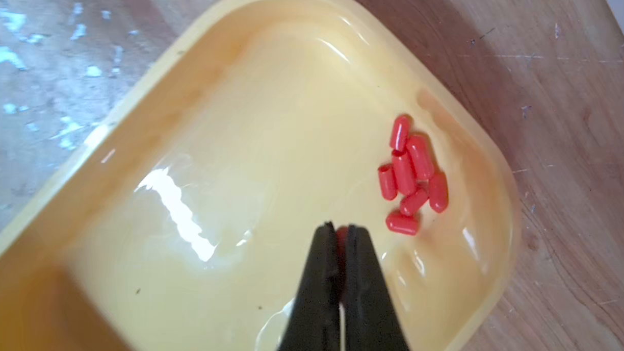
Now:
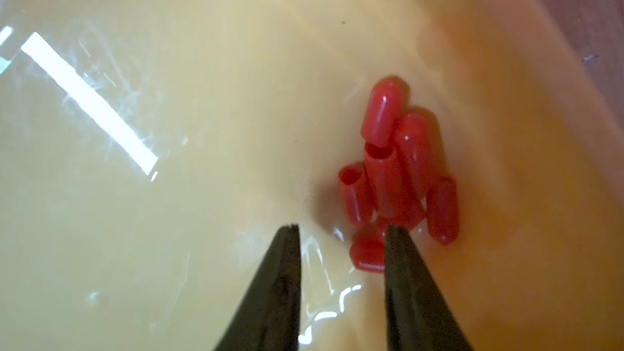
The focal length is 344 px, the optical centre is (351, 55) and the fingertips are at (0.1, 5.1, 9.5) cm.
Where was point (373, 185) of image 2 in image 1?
[397, 177]
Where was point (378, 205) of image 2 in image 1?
[400, 189]
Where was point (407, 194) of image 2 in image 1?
[415, 182]
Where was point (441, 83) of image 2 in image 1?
[430, 117]
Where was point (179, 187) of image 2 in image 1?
[302, 173]
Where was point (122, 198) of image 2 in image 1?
[276, 173]
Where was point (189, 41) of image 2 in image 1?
[309, 99]
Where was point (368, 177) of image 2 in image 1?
[394, 171]
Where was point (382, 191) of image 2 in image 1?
[403, 180]
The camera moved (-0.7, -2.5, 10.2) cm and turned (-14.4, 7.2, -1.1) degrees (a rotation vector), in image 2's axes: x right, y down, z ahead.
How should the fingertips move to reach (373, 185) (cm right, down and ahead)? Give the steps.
Match in image 1: (397, 177)
Lens distortion: small
With the camera's turn undone = (397, 177) rotated by (14.4, -7.2, 1.1) degrees = (351, 86)
Disparity in y = 86 - 185 = -99 px
Pixels from centre = 86 - 55 = 31 px
Depth = (focal length * move down - pixels from centre * move ahead) / disparity = (344 * (-2.5) - 31 * 10.2) / (-99) = (-860 - 316.2) / (-99) = -1176.2 / (-99) = 11.9 cm
Right of the camera ≈ 0.7 cm
Down from the camera ≈ 4.2 cm
From the fingertips = (right, down, depth) - fingertips = (0.7, 4.2, 11.9) - (0.1, 5.1, 9.5) = (0.6, -0.9, 2.4) cm
Is that point where the fingertips would close? no
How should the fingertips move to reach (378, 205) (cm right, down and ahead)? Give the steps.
Match in image 1: (400, 189)
Lens distortion: small
With the camera's turn undone = (400, 189) rotated by (14.4, -7.2, 1.1) degrees = (353, 96)
Disparity in y = 96 - 205 = -109 px
Pixels from centre = 96 - 55 = 41 px
Depth = (focal length * move down - pixels from centre * move ahead) / disparity = (344 * (-2.5) - 41 * 10.2) / (-109) = (-860 - 418.2) / (-109) = -1278.2 / (-109) = 11.7 cm
Right of the camera ≈ 0.9 cm
Down from the camera ≈ 4.8 cm
From the fingertips = (right, down, depth) - fingertips = (0.9, 4.8, 11.7) - (0.1, 5.1, 9.5) = (0.8, -0.3, 2.2) cm
Is that point where the fingertips would close? no
